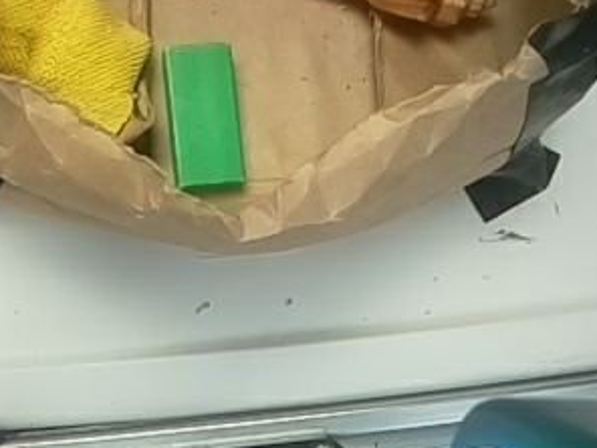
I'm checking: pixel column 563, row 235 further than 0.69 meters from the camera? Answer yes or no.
No.
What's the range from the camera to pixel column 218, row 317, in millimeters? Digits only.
278
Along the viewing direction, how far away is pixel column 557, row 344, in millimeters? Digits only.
301
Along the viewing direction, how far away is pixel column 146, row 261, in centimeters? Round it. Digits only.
27
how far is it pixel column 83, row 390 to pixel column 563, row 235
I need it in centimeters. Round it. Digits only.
22
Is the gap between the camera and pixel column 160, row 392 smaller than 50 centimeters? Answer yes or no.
Yes.
